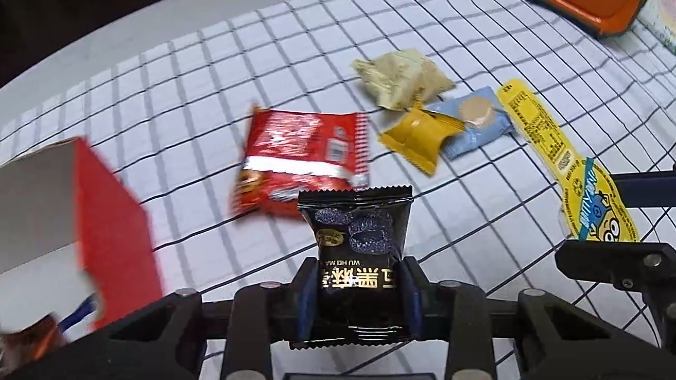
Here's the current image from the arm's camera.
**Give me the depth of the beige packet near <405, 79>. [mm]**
About 319 millimetres.

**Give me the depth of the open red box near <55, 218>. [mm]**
About 233 millimetres.

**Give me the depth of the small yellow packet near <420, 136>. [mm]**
About 312 millimetres.

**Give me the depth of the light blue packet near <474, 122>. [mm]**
About 329 millimetres.

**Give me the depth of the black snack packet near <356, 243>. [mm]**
About 150 millimetres.

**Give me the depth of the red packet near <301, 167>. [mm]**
About 281 millimetres.

